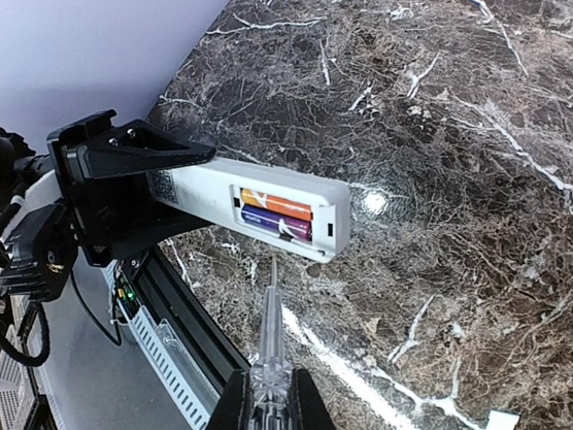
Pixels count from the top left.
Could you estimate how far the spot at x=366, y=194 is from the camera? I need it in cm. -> 35.6 centimeters.
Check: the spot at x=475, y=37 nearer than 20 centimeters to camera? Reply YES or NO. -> NO.
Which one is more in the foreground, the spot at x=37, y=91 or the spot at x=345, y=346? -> The spot at x=345, y=346.
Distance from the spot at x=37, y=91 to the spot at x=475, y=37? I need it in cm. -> 69.7 centimeters.
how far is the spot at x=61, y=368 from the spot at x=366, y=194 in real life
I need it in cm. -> 68.3 centimeters.
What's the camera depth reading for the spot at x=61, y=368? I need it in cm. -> 58.3 centimeters.
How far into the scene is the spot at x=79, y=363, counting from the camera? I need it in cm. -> 54.7 centimeters.
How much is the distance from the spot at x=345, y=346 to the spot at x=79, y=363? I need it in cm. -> 52.2 centimeters.
